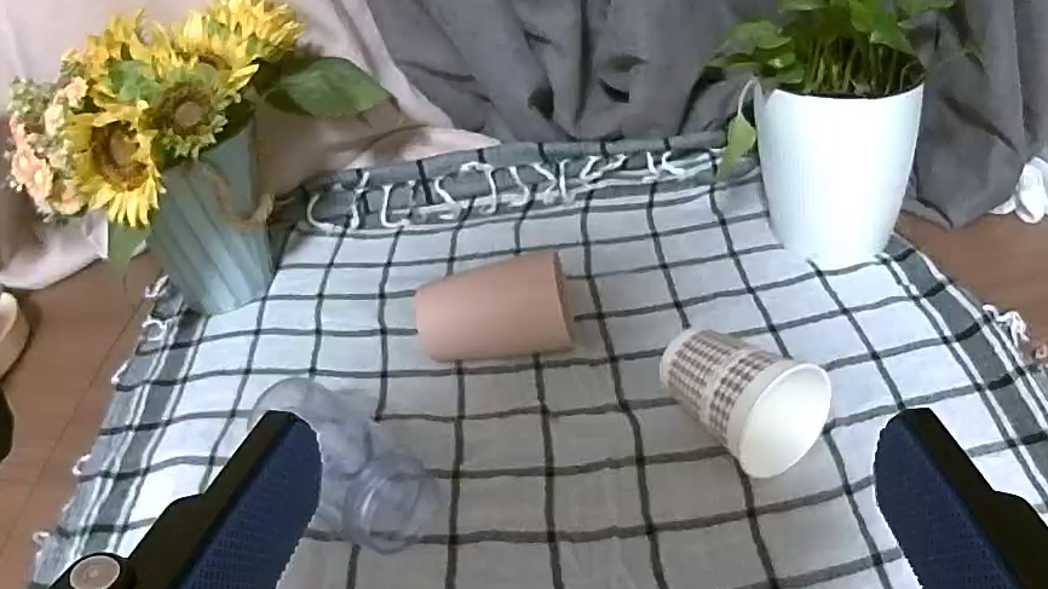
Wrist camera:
Between the white plant pot and the patterned paper cup at (764, 404), the one more in the foreground is the patterned paper cup.
The camera sees the sunflower vase at (206, 235) at a depth of 23 inches.
